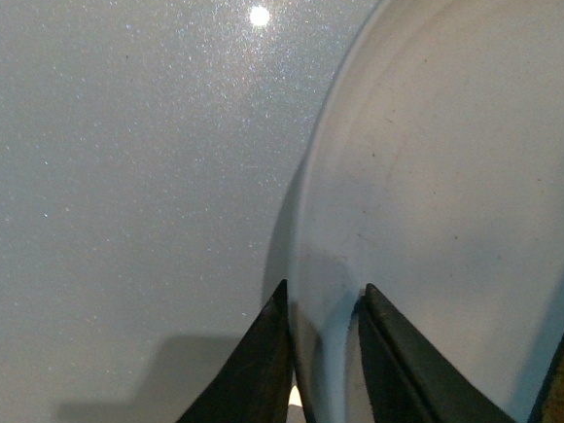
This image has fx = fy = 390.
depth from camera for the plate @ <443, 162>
10.9 cm.
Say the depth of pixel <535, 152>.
11.4 cm.
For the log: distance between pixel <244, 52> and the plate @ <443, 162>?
6.4 cm.
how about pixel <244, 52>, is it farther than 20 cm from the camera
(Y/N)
N.
